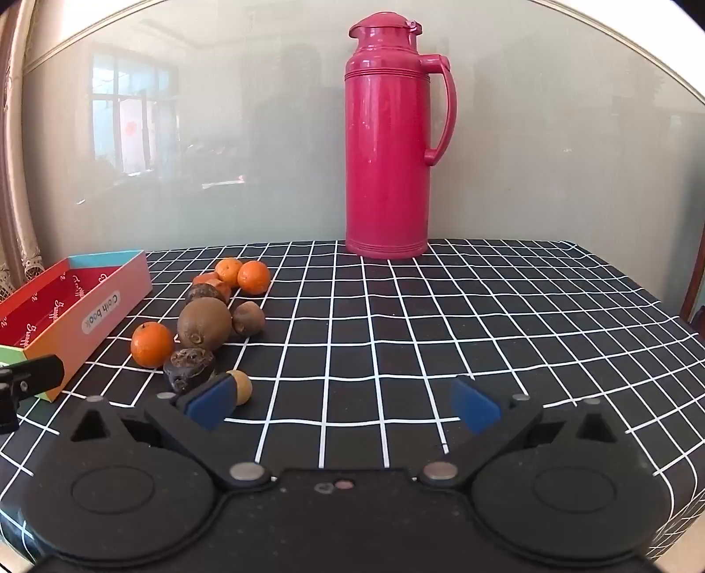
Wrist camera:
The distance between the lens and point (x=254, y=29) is 41.1 cm.
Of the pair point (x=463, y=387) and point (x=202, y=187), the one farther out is point (x=202, y=187).
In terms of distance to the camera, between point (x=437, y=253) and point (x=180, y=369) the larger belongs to point (x=437, y=253).
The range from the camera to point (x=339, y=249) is 51.6 cm.
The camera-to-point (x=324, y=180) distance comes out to 54.2 cm.
